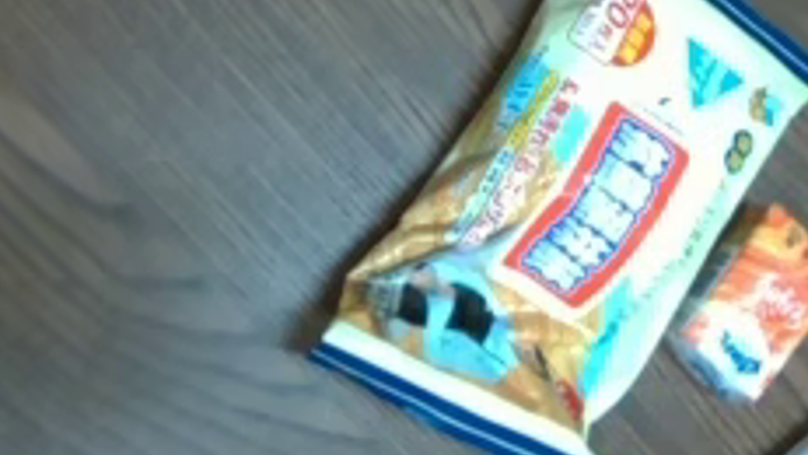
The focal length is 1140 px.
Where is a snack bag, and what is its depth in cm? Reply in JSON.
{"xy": [515, 295], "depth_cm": 46.3}
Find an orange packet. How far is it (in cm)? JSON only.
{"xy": [771, 288], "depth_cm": 49.7}
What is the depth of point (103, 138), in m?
0.419
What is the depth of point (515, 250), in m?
0.450
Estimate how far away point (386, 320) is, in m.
0.432
